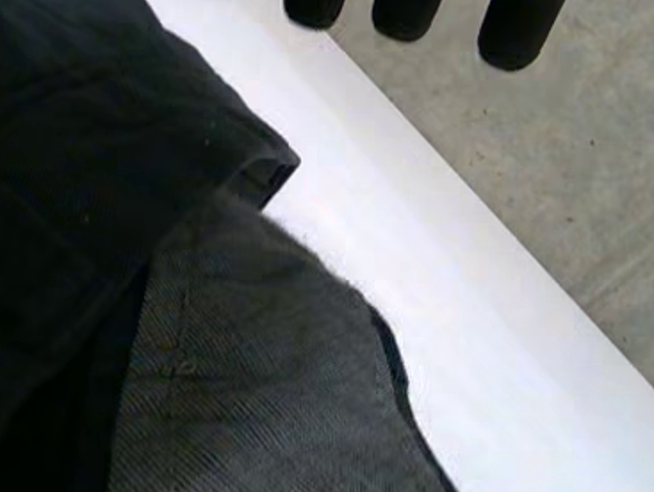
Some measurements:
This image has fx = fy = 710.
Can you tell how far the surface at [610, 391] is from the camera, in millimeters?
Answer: about 424 mm
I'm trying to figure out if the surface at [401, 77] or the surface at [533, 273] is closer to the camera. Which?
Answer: the surface at [533, 273]
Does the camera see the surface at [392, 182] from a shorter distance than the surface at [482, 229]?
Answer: yes
